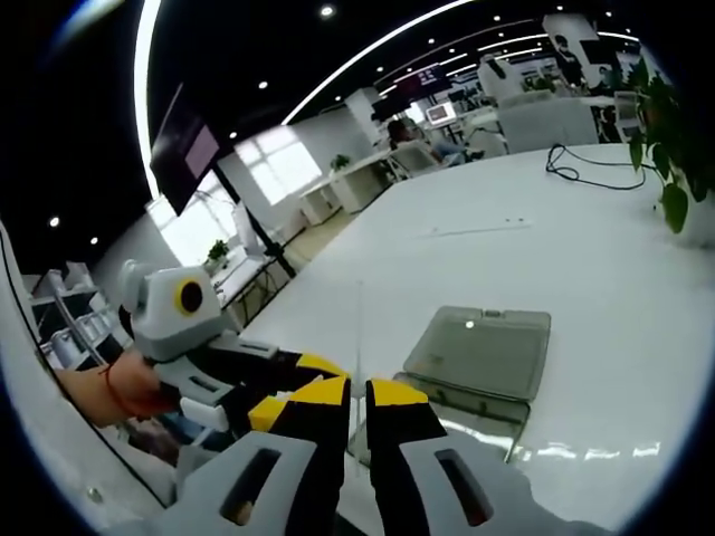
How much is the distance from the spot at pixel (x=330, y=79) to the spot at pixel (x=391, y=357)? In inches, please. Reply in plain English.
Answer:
The spot at pixel (x=391, y=357) lies at a distance from the spot at pixel (x=330, y=79) of about 212.5 in.
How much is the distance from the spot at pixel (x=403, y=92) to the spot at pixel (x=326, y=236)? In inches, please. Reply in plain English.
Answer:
The spot at pixel (x=326, y=236) lies at a distance from the spot at pixel (x=403, y=92) of about 102.9 in.
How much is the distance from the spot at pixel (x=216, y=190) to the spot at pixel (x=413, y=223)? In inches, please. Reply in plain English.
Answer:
The spot at pixel (x=413, y=223) lies at a distance from the spot at pixel (x=216, y=190) of about 190.7 in.
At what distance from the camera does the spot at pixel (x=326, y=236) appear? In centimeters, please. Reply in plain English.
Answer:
Along the camera's viewing axis, the spot at pixel (x=326, y=236) is 398.9 cm out.
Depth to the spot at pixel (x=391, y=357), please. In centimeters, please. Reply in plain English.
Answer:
Measured from the camera, the spot at pixel (x=391, y=357) is 34.2 cm away.
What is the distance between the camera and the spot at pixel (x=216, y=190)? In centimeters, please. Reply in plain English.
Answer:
In this image, the depth of the spot at pixel (x=216, y=190) is roughly 404.8 cm.
